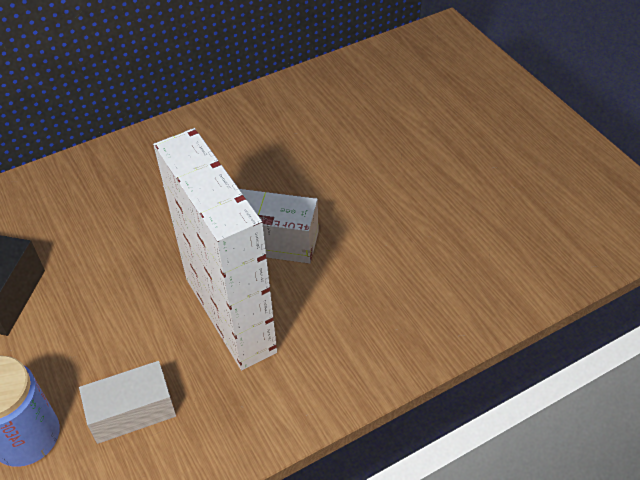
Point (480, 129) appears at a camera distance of 55in.
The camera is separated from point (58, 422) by 41in.
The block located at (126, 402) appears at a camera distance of 40in.
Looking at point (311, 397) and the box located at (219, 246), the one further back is point (311, 397).
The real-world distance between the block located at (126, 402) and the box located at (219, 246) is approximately 10in.
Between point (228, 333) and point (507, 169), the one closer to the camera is point (228, 333).
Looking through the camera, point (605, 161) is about 53in away.
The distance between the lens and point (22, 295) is 46in.
